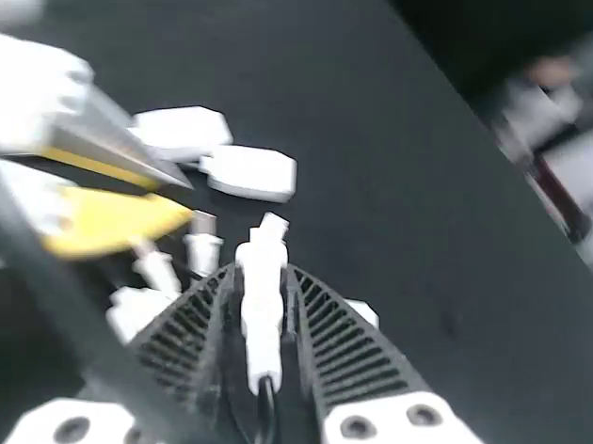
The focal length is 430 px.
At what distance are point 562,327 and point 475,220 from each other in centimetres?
11.7

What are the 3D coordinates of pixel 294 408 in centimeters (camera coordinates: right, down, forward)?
(-0.1, 11.0, 25.5)

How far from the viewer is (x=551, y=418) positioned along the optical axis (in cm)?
33.7

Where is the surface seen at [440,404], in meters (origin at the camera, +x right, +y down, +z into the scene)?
(0.026, 0.033, 0.078)

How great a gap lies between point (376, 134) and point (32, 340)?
0.29m

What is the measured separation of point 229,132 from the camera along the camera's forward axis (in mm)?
321

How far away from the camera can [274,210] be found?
0.31 m

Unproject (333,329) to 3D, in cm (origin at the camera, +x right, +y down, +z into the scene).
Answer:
(0.9, 2.5, 10.0)

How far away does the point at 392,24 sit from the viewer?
0.45 m

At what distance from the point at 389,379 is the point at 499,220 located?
354mm

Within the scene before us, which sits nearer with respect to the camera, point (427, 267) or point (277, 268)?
point (277, 268)

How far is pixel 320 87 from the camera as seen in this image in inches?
14.74

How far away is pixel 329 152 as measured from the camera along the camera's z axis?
0.35 m

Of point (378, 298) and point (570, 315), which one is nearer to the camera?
point (378, 298)

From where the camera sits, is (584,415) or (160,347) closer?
(160,347)

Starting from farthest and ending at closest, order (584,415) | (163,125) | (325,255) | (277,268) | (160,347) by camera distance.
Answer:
(584,415), (325,255), (163,125), (277,268), (160,347)

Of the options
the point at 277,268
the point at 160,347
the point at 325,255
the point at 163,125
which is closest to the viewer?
the point at 160,347

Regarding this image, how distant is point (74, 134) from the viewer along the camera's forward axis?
0.14m

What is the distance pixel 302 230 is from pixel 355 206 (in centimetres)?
5.3

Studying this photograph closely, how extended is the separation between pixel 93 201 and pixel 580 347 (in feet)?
1.33

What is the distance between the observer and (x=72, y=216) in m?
0.14

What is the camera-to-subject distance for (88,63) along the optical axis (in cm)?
29.9

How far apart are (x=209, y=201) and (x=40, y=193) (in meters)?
0.17
